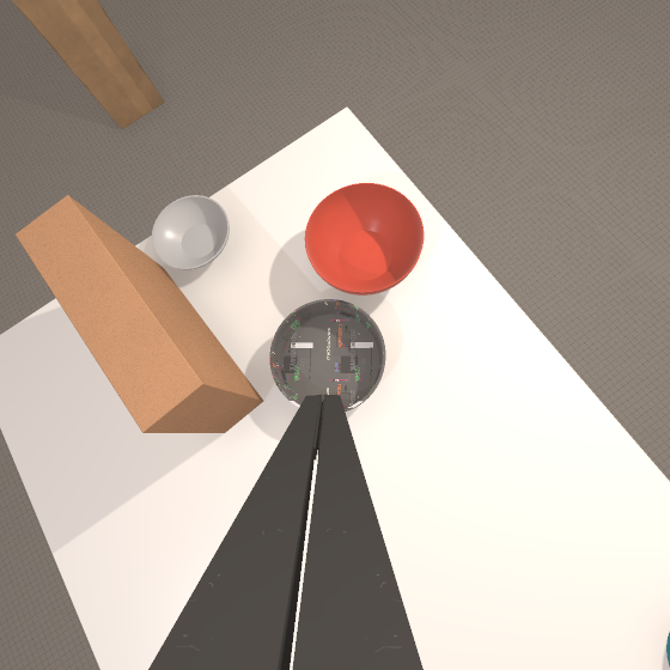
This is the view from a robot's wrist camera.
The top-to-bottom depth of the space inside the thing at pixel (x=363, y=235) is 5 centimetres.
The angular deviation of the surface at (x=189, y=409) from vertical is 0°.
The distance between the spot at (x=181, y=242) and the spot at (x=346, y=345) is 27 centimetres.
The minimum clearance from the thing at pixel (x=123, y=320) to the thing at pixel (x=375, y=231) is 14 centimetres.
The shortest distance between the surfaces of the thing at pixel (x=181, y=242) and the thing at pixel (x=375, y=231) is 11 centimetres.
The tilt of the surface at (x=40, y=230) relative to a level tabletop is 0°.
